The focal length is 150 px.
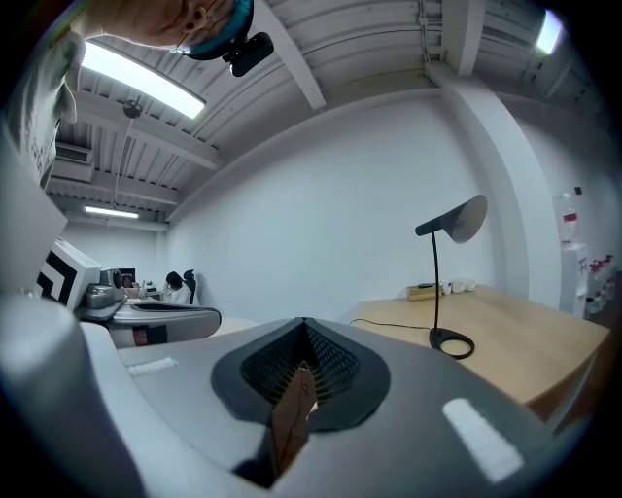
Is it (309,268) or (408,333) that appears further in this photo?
(309,268)

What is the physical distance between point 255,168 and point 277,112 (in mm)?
762

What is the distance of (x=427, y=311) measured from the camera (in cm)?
64.1

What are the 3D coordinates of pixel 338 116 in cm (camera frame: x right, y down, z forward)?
(32.0, -134.3, 120.1)

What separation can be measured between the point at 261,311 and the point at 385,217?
1541mm

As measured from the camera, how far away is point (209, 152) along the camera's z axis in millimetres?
1642

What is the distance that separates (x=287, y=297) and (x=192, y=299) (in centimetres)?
170.8

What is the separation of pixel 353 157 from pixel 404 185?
506 millimetres

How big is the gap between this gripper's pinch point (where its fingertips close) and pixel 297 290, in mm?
1287

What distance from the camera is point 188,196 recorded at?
2214mm

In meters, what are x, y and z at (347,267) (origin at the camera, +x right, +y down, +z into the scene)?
(0.323, 0.177, 1.157)

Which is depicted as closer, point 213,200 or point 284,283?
point 284,283

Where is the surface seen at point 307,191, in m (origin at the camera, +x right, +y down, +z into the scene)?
(-0.001, -0.519, 1.327)

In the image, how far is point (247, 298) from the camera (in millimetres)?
1612

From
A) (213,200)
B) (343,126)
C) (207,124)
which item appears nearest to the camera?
(343,126)

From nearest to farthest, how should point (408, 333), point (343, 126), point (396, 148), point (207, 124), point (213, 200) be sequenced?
point (408, 333)
point (396, 148)
point (343, 126)
point (207, 124)
point (213, 200)

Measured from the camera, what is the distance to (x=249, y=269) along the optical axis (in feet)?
5.260

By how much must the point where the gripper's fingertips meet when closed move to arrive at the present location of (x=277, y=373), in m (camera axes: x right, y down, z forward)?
(-0.010, 0.019, -0.040)

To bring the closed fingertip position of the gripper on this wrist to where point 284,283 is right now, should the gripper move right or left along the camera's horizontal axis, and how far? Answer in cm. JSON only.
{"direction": "left", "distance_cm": 22.3}

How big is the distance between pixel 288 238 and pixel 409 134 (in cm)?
147.8

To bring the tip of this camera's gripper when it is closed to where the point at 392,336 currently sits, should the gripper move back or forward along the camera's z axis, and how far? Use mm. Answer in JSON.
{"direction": "forward", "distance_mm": 424}

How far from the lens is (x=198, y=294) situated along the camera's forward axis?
2.122 meters

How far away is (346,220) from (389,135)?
34.56 inches

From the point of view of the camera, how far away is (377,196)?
106.9cm

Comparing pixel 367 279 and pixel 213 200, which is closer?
pixel 367 279

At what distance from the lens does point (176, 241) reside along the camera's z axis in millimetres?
2610

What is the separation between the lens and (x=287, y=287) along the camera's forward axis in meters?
1.385
